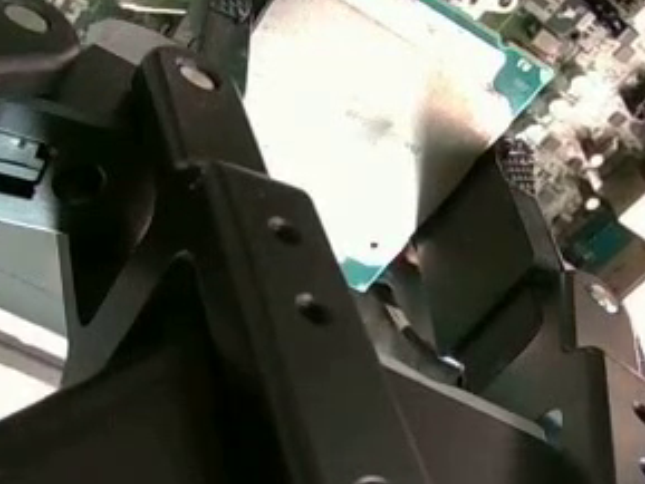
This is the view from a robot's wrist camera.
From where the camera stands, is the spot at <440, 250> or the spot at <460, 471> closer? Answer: The spot at <460, 471>.
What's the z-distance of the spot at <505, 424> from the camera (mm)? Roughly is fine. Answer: 101 millimetres.
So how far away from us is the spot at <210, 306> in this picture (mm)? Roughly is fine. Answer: 87 millimetres.
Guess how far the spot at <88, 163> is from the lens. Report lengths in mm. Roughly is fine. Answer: 114 millimetres.
